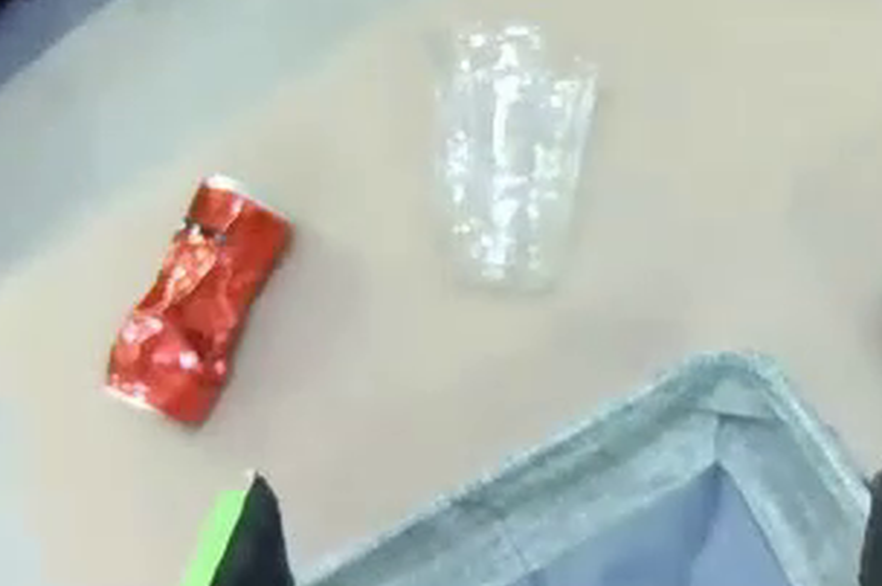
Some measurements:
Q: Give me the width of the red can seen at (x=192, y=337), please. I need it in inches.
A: Roughly 2.1in.
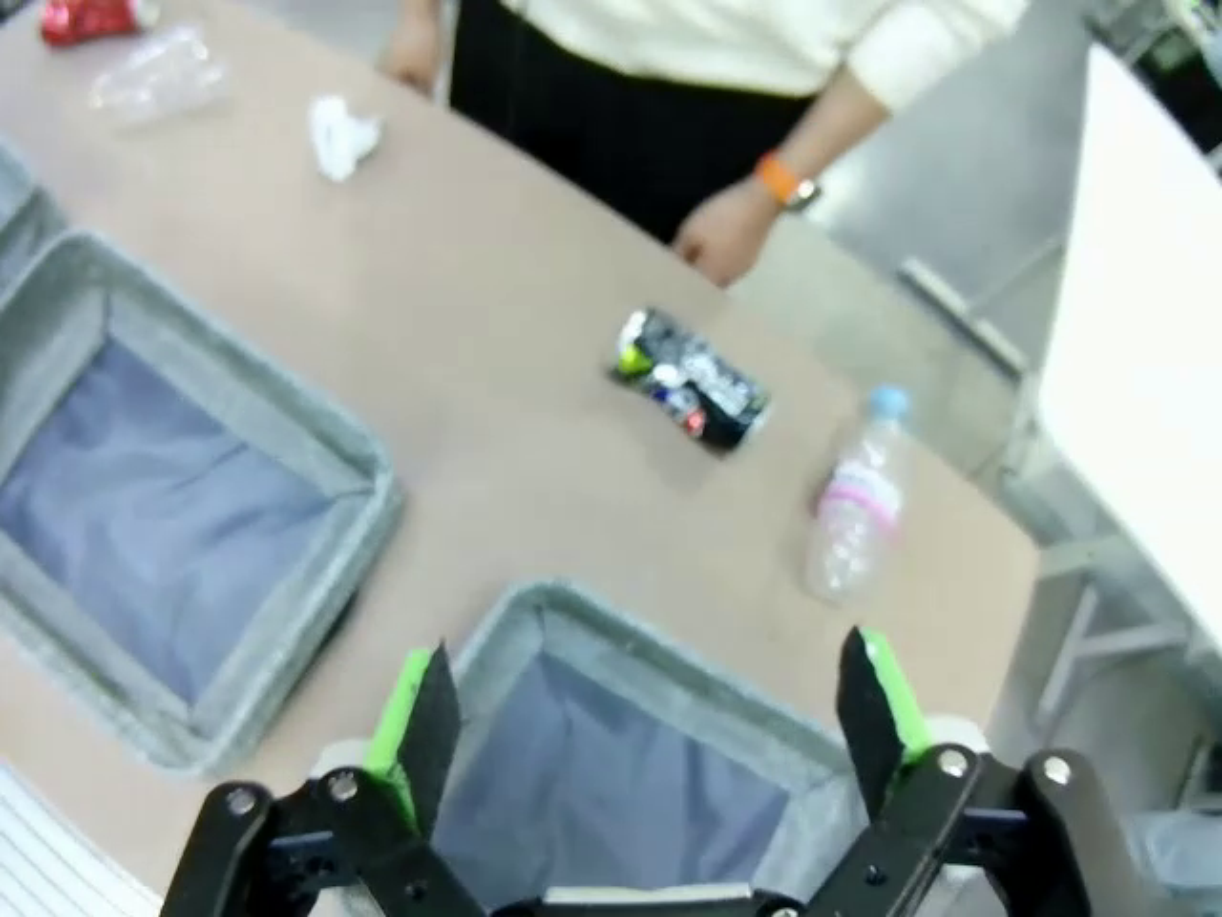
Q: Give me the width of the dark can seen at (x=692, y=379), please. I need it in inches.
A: Roughly 2.2in.
